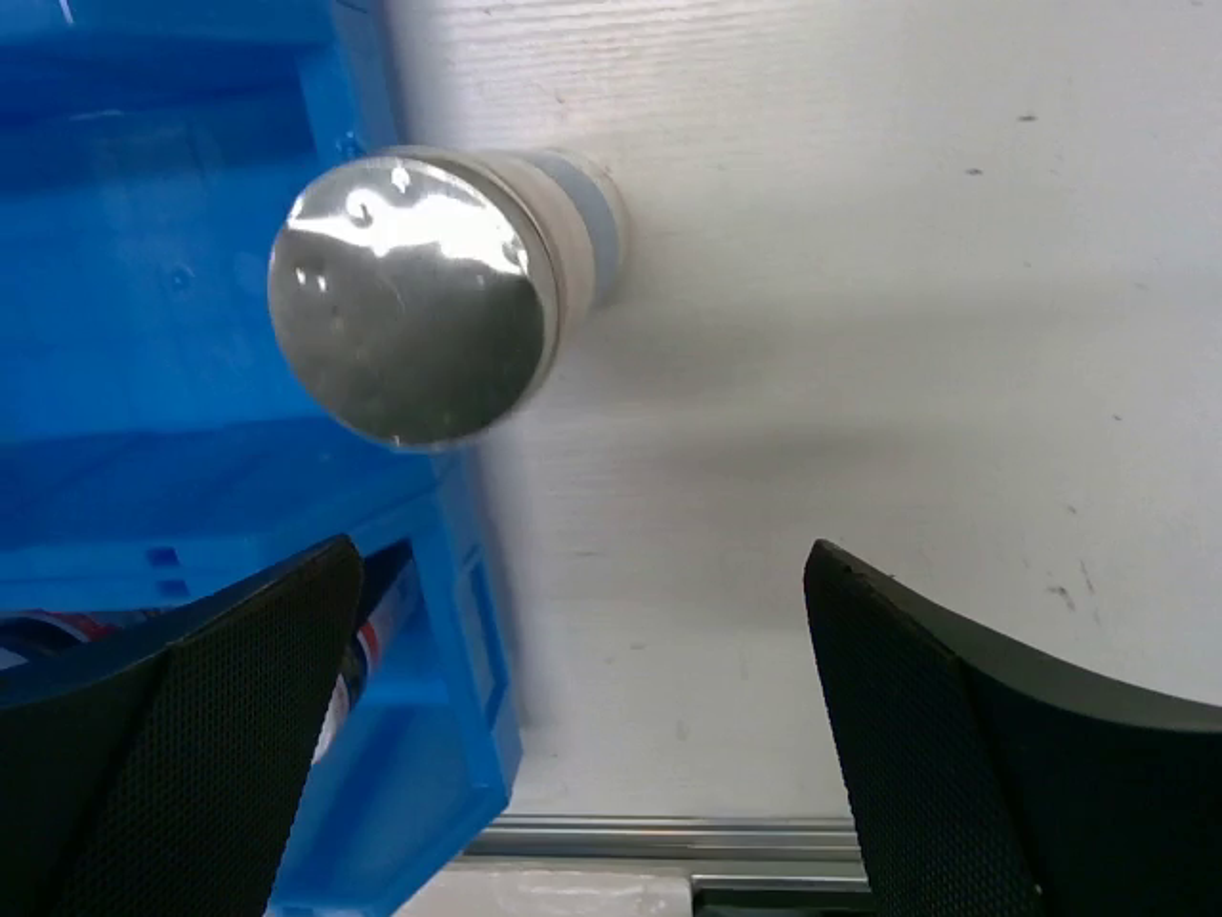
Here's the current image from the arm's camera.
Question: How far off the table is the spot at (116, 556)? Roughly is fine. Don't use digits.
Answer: Eleven centimetres

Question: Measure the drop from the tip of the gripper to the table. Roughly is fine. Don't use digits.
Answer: Sixteen centimetres

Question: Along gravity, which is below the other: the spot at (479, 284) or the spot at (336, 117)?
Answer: The spot at (336, 117)

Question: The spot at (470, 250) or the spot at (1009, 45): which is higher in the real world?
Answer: The spot at (470, 250)

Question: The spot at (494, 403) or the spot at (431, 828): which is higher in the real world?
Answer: The spot at (494, 403)

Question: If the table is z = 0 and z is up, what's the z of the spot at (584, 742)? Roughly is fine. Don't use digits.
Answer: Zero centimetres

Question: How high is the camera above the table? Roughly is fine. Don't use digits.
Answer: Twenty-eight centimetres

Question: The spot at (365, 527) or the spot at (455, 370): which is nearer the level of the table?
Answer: The spot at (365, 527)

